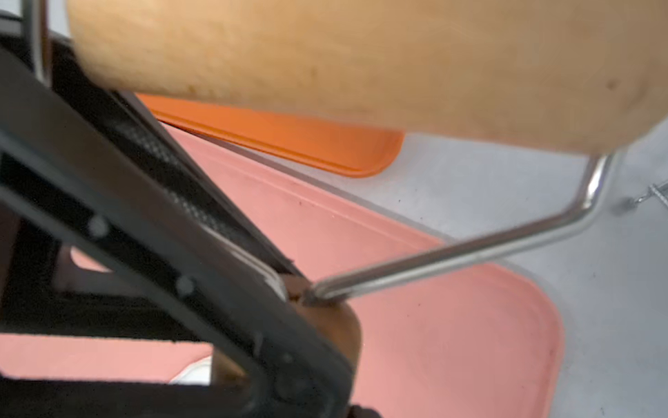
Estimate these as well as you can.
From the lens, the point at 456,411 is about 33cm away.
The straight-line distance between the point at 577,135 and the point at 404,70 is 3cm.
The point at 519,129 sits 7cm from the camera.
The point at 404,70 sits 6cm from the camera.
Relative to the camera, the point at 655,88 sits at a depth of 7cm.
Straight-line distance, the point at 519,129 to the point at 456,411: 30cm.
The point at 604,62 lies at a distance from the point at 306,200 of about 32cm.
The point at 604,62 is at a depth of 7cm.
